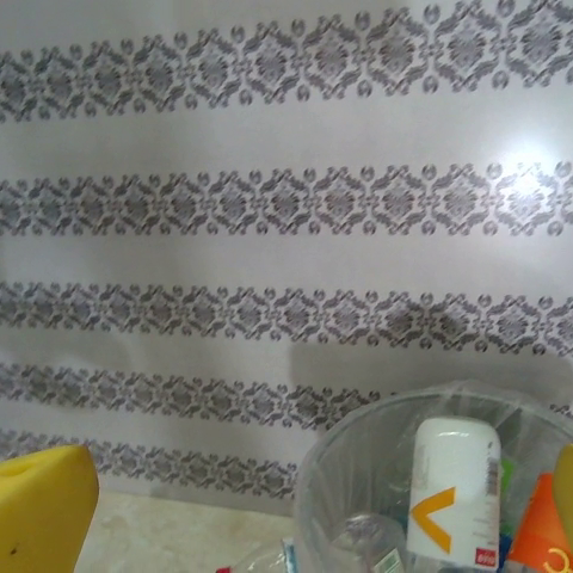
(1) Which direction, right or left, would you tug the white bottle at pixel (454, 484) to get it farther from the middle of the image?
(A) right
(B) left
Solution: A
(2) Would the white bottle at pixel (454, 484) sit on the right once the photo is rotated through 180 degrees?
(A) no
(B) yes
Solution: A
